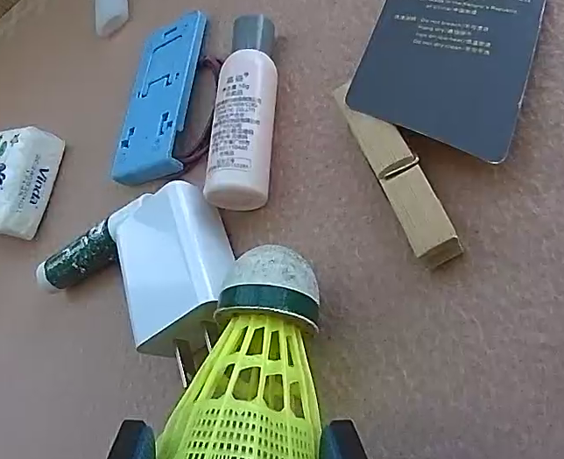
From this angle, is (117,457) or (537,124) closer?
(117,457)

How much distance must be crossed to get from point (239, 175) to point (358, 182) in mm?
35

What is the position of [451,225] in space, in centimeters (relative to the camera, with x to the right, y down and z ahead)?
(4.1, -0.2, 12.7)

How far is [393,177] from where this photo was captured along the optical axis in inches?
5.48

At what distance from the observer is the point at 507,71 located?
133mm

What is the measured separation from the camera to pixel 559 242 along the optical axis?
0.12 meters

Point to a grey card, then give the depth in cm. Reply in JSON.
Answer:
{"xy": [459, 31], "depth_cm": 14.4}

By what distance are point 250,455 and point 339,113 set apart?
0.11 m

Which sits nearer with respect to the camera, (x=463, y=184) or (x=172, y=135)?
(x=463, y=184)

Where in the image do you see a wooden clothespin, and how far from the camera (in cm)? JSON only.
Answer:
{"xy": [402, 192], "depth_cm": 13.7}

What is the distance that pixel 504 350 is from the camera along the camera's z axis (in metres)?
0.12

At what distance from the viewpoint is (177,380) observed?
0.17 m

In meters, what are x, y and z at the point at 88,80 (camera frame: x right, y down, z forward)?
(-0.102, -0.082, 0.270)

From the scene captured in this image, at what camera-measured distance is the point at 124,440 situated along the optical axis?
9.9cm

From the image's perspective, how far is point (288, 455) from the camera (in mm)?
103

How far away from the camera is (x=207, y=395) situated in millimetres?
113

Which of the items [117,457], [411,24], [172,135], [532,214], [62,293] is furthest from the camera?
[62,293]

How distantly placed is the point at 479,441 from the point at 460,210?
59 millimetres

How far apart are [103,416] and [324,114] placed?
138 mm
